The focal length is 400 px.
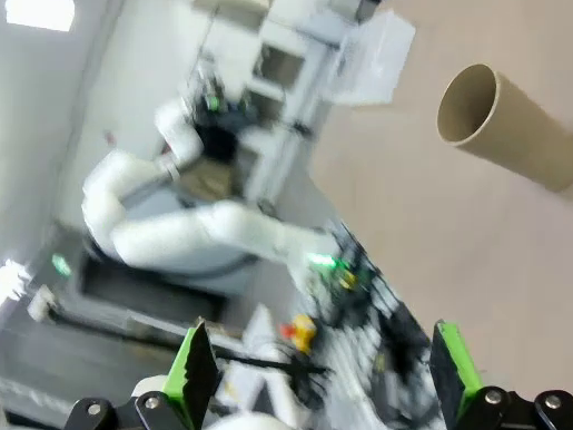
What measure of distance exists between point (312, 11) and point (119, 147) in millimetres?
2457

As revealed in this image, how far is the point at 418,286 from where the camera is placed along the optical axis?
57.2 centimetres

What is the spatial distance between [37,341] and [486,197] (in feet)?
11.49

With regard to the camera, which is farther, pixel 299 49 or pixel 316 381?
pixel 299 49

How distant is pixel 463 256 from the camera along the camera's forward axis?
50.2 cm

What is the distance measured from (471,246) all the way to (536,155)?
18.6 centimetres

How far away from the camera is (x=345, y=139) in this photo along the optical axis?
1023mm

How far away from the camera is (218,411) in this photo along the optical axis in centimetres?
130.3

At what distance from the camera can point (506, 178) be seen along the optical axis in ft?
1.52

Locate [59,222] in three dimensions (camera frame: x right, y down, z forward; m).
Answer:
(-2.625, 0.087, 4.177)

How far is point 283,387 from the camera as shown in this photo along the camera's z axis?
1.08 metres

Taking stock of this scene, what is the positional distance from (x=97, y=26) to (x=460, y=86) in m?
3.89

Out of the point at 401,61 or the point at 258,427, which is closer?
the point at 258,427

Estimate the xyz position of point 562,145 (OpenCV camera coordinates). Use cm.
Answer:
(27.7, -7.1, 33.8)

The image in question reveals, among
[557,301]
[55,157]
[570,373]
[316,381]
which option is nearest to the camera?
[570,373]

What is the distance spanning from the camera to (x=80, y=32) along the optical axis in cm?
298.4

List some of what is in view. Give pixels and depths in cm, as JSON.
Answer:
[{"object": "cup", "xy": [509, 130], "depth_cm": 31.3}, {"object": "basket", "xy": [379, 55], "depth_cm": 80.7}]

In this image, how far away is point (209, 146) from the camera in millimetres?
4059
